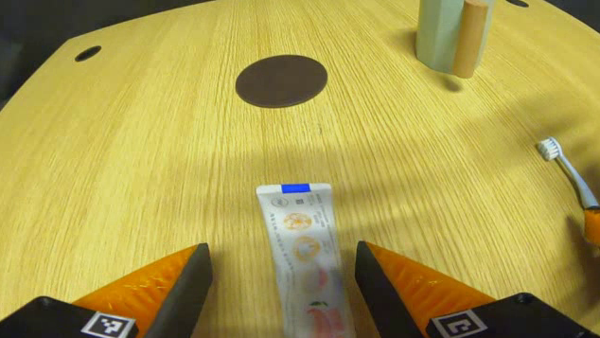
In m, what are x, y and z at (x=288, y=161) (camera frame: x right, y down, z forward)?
(-0.009, -0.006, 0.219)

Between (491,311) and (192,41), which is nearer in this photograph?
(491,311)

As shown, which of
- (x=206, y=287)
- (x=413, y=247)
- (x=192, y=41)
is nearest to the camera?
(x=206, y=287)

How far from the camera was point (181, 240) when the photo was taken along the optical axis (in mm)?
183

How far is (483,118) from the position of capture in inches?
8.93

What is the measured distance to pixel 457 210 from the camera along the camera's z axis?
0.589 feet

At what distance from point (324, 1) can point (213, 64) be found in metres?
0.255

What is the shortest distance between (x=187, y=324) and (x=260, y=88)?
9.38 inches

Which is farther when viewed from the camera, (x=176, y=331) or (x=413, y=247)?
(x=413, y=247)

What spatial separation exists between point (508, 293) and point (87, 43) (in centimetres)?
72.7

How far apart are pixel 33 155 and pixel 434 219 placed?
389 mm

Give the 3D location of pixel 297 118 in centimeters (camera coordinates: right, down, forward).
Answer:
(-0.2, -4.7, 24.8)

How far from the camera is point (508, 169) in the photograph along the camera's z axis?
192 mm

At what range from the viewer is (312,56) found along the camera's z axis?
1.024 ft

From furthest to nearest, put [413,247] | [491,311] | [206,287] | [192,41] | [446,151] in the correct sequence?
[192,41], [446,151], [413,247], [206,287], [491,311]

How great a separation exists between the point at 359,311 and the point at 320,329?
26 mm

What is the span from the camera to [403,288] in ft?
0.360

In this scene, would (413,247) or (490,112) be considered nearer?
(413,247)

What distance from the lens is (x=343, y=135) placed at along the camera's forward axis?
0.231 m

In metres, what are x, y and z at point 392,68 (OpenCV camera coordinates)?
(0.096, -0.113, 0.284)

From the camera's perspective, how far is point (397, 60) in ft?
0.960

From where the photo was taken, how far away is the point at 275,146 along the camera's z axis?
230mm

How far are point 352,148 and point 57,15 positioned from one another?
0.719 metres
